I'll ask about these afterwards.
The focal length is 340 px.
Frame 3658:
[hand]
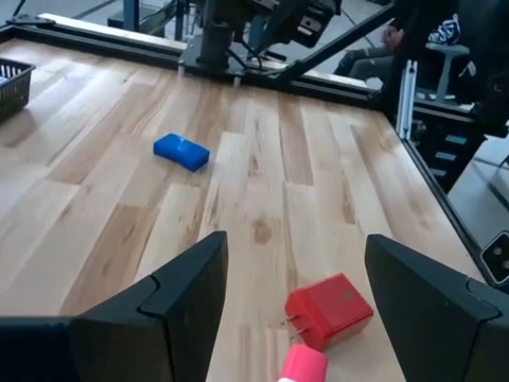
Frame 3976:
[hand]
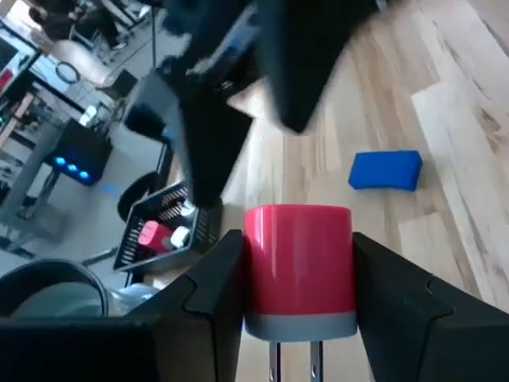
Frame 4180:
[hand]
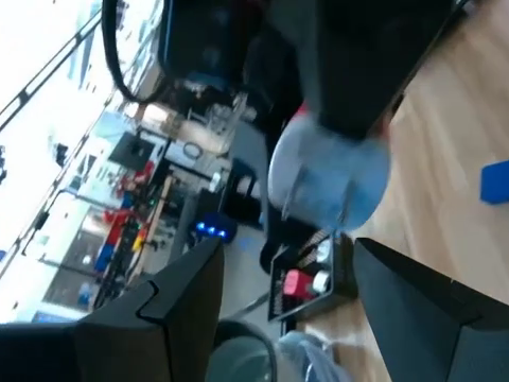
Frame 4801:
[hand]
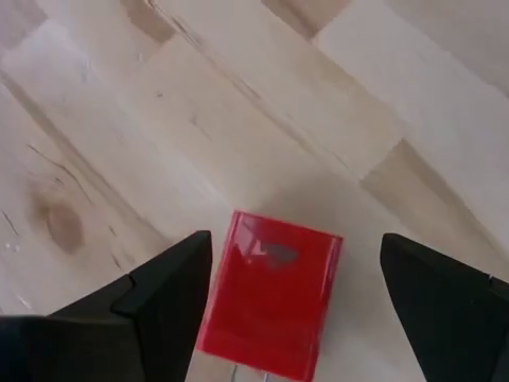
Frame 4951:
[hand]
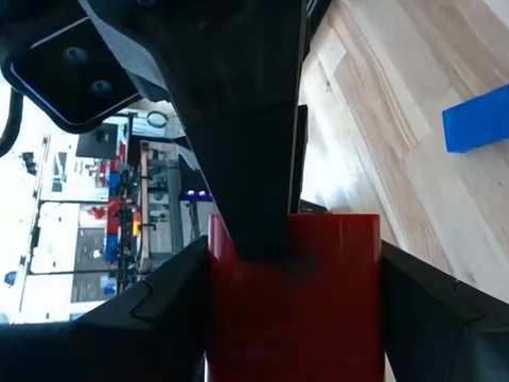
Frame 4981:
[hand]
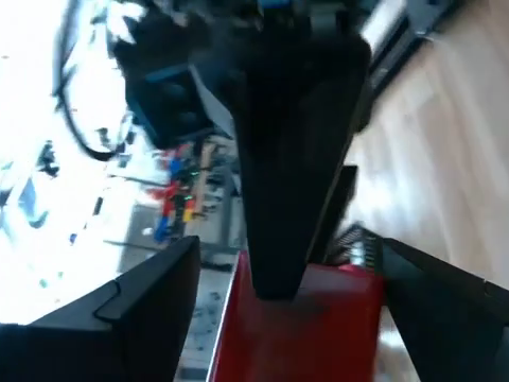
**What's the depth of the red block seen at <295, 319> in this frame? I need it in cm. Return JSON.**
{"estimate_cm": 9.5}

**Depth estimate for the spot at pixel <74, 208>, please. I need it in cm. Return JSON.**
{"estimate_cm": 397.1}

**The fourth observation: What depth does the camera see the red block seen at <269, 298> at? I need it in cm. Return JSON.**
{"estimate_cm": 12.8}

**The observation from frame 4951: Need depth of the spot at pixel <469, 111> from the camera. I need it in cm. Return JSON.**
{"estimate_cm": 24.2}

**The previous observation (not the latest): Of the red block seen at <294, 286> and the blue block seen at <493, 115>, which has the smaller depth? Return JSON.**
{"estimate": "red block"}

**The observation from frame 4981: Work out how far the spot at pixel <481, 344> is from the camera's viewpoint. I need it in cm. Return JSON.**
{"estimate_cm": 6.1}

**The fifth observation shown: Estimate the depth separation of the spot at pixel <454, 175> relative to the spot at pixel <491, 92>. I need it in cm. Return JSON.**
{"estimate_cm": 4.7}

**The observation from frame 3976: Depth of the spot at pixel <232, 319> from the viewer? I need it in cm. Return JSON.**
{"estimate_cm": 7.8}

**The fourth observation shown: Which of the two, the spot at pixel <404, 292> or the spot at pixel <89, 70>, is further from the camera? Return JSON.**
{"estimate": "spot at pixel <89, 70>"}

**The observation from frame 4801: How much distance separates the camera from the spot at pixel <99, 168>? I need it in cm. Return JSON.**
{"estimate_cm": 17.5}

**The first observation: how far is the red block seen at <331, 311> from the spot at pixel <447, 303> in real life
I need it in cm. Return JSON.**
{"estimate_cm": 21.5}

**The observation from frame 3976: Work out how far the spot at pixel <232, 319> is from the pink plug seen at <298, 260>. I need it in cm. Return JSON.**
{"estimate_cm": 2.1}

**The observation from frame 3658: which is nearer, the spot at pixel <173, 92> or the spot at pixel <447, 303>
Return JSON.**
{"estimate": "spot at pixel <447, 303>"}

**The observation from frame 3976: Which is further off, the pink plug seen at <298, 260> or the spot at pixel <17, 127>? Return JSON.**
{"estimate": "spot at pixel <17, 127>"}

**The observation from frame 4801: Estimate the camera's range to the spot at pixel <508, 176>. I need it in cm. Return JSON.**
{"estimate_cm": 15.5}

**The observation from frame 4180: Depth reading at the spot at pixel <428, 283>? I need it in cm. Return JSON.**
{"estimate_cm": 7.0}

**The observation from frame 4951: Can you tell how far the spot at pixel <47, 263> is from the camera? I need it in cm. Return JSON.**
{"estimate_cm": 366.9}

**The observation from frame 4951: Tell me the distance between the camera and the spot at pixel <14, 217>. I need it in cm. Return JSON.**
{"estimate_cm": 368.9}

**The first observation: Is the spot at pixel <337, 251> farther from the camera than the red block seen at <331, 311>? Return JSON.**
{"estimate": true}

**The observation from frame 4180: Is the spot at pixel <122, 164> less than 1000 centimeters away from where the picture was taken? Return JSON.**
{"estimate": true}

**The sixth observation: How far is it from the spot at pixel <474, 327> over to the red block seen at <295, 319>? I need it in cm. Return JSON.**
{"estimate_cm": 4.6}

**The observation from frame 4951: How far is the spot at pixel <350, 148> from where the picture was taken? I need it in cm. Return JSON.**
{"estimate_cm": 40.6}

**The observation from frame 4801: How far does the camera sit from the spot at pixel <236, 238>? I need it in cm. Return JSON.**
{"estimate_cm": 13.5}

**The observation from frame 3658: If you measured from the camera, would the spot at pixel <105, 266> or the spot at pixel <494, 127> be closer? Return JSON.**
{"estimate": "spot at pixel <105, 266>"}

